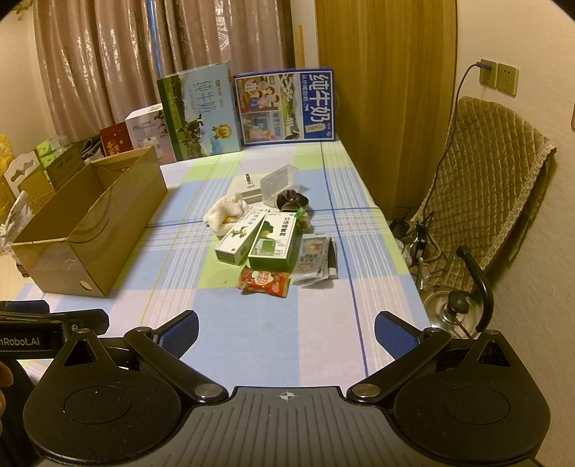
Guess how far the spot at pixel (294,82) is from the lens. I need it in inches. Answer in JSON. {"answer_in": 25.5}
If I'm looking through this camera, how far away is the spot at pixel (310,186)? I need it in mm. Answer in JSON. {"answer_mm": 577}
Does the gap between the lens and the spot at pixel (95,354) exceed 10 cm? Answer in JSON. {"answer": false}
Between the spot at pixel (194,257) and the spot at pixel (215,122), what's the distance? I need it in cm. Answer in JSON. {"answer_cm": 45.6}
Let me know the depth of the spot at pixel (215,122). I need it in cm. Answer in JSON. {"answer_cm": 69.3}
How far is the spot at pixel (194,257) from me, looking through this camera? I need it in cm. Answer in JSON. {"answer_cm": 44.1}
